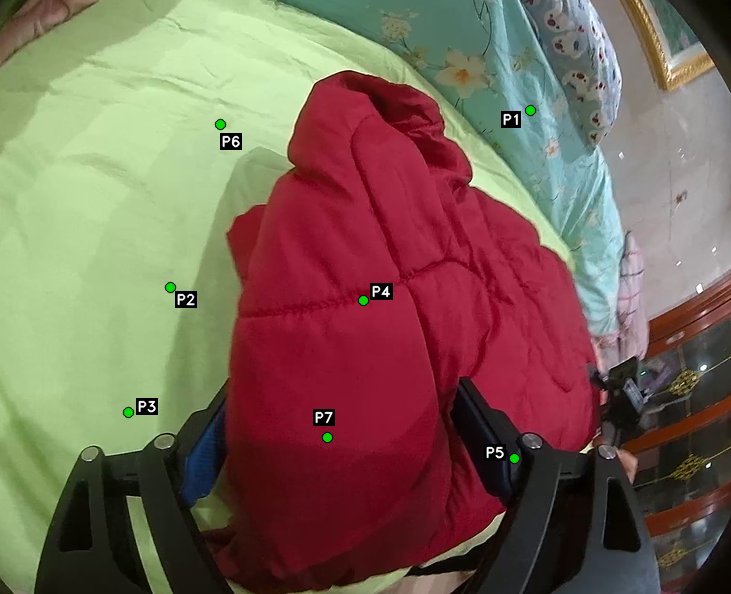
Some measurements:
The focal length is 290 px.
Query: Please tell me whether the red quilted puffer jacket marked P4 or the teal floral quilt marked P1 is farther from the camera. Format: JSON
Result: {"result": "teal floral quilt"}
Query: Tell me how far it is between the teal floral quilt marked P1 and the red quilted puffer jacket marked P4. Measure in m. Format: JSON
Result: {"result_m": 0.646}
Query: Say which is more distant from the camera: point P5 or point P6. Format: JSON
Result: {"result": "point P6"}
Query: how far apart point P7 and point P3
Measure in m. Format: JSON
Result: {"result_m": 0.105}
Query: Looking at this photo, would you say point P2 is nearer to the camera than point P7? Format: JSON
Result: {"result": false}
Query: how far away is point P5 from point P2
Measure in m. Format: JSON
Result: {"result_m": 0.170}
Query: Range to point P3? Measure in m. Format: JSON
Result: {"result_m": 0.101}
